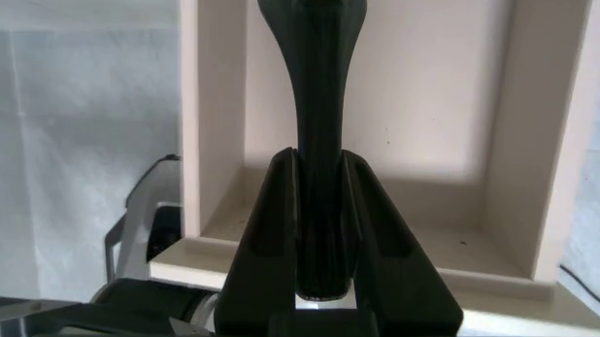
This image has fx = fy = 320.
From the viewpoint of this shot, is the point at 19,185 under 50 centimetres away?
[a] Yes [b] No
[b] No
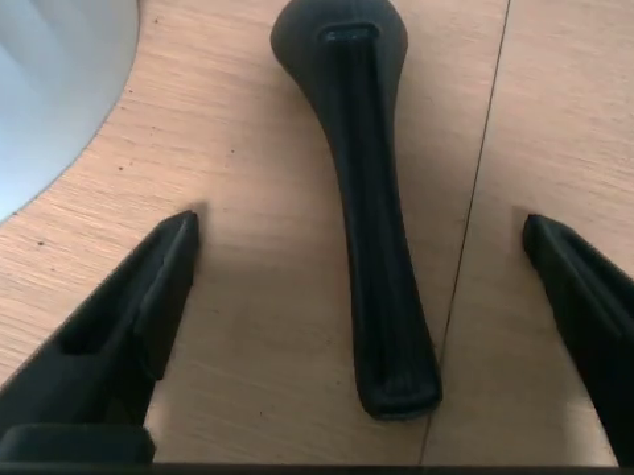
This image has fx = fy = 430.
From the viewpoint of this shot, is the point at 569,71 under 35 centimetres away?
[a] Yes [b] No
[a] Yes
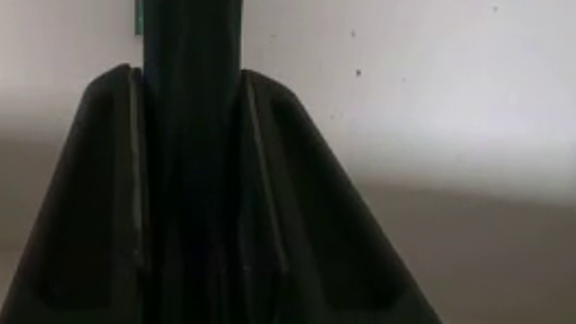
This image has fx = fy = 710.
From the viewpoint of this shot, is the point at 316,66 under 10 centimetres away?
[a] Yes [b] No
[b] No
